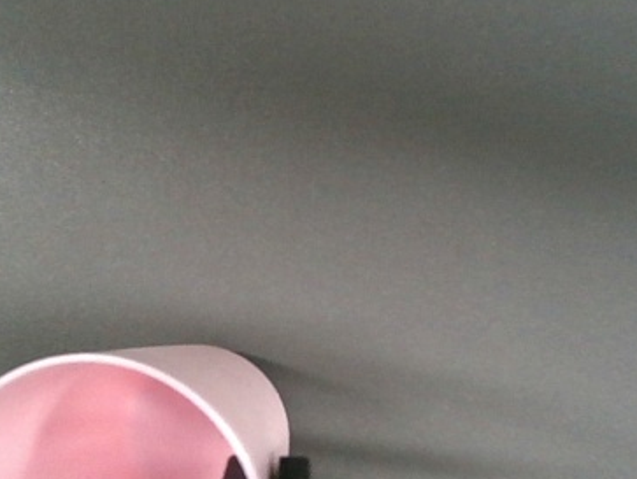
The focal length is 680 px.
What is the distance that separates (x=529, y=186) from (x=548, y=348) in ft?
0.17

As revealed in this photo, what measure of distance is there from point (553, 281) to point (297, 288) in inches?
3.29

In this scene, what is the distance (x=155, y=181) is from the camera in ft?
0.73

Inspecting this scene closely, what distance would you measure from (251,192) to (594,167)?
0.11m

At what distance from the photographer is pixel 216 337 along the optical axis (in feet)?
0.73

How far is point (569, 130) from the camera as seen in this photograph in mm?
225

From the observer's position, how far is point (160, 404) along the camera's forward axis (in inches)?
8.41

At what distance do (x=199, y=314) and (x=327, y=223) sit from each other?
52mm

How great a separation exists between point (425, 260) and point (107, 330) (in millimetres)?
107

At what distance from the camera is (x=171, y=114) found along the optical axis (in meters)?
0.23

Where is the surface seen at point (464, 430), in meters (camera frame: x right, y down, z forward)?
(0.048, 0.063, 0.221)

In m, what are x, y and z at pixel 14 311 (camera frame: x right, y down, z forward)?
(-0.101, 0.024, 0.222)

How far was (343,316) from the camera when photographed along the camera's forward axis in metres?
0.22

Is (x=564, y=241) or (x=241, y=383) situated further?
(x=564, y=241)

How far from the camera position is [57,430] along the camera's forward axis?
18.1cm

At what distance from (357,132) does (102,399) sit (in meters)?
0.12

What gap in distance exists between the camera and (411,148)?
0.738 ft

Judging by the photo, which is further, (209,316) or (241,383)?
(209,316)

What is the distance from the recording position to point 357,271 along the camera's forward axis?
22.3cm

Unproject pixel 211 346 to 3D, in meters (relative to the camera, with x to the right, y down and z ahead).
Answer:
(-0.035, 0.035, 0.222)
